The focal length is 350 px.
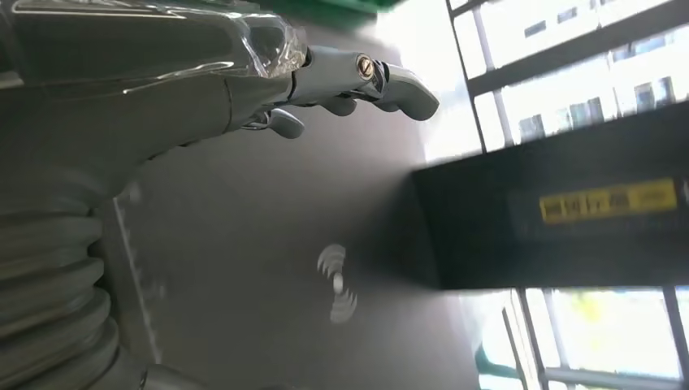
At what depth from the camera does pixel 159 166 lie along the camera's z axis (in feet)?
0.53

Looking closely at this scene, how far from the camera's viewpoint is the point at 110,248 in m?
0.14
